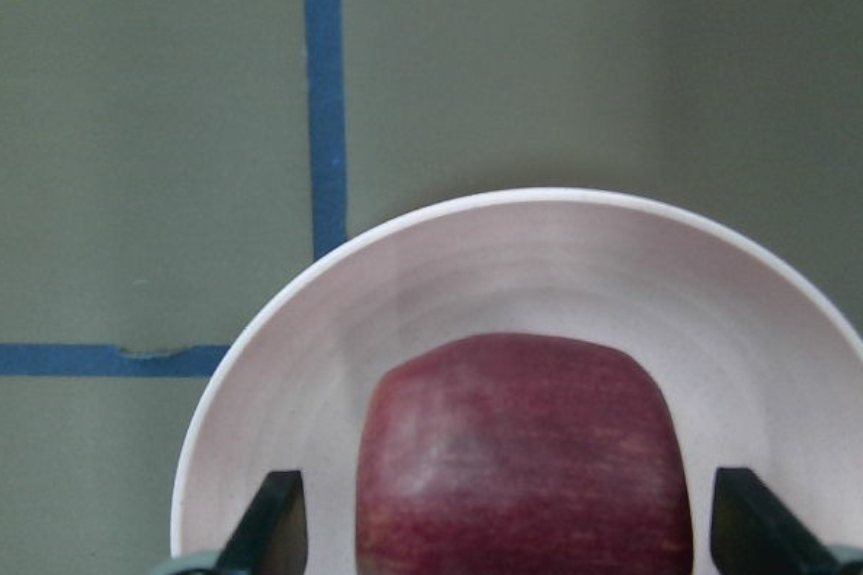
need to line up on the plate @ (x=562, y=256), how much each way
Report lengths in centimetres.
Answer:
1.5 cm right, 5.1 cm up
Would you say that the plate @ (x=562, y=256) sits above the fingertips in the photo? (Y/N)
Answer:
Y
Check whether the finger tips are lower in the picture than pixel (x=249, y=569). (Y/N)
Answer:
N
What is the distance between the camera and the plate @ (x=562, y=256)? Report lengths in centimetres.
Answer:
17.8 cm
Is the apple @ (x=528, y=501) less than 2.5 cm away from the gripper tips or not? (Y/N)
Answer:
N
